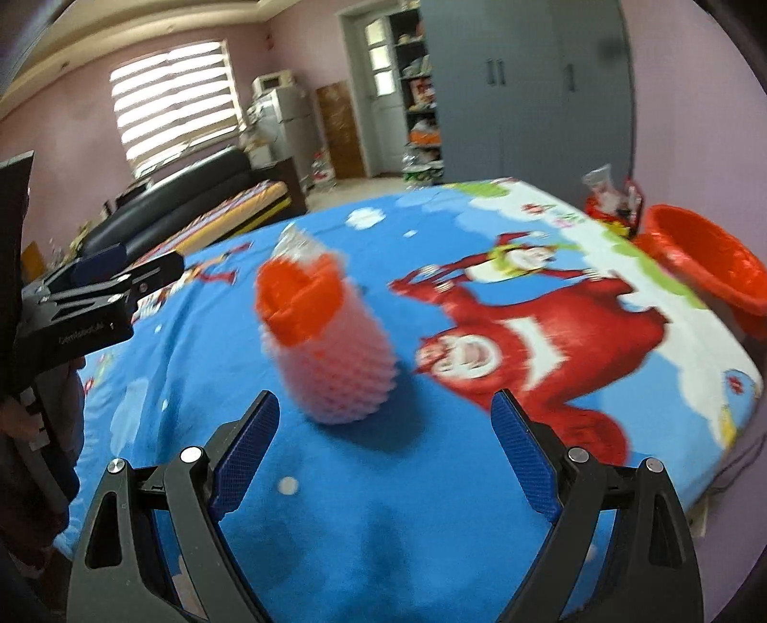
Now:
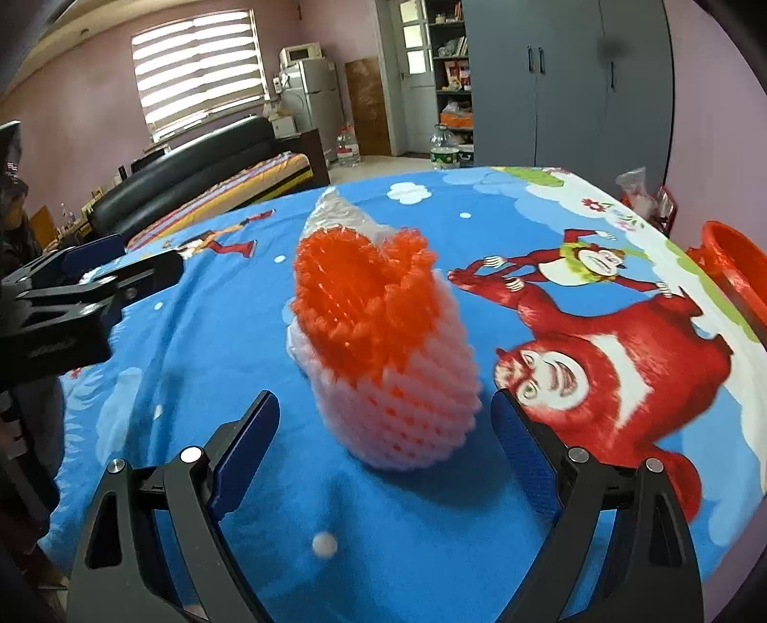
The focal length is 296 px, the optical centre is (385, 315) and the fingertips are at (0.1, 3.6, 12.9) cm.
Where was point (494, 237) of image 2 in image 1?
[434, 249]
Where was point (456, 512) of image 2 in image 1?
[384, 453]
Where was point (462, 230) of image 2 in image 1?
[407, 246]
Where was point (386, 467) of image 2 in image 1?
[327, 423]
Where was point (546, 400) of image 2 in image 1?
[459, 372]
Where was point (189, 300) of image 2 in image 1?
[184, 321]
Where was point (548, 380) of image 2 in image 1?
[462, 357]
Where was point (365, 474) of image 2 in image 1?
[314, 430]
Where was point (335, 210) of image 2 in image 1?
[294, 241]
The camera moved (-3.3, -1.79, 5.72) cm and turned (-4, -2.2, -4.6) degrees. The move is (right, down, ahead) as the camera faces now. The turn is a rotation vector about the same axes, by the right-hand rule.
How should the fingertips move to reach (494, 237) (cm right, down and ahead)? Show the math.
Same point in image 1: (434, 249)
Lens distortion: too large to triangulate
Depth by eye ≈ 27.2 cm
Right of the camera ≈ 10.8 cm
Down from the camera ≈ -7.8 cm
From the fingertips = (right, down, depth) − fingertips = (10.8, -7.8, 27.2) − (0.1, 3.6, 12.9) = (10.7, -11.4, 14.3) cm
Is that point where the fingertips would close? no
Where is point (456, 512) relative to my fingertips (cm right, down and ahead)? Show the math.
Same point in image 1: (384, 453)
Lens distortion: too large to triangulate
Depth by eye ≈ 10.9 cm
Right of the camera ≈ 3.2 cm
Down from the camera ≈ 8.8 cm
From the fingertips = (right, down, depth) − fingertips = (3.2, 8.8, 10.9) − (0.1, 3.6, 12.9) = (3.1, 5.2, -2.0) cm
Is that point where the fingertips would close? no
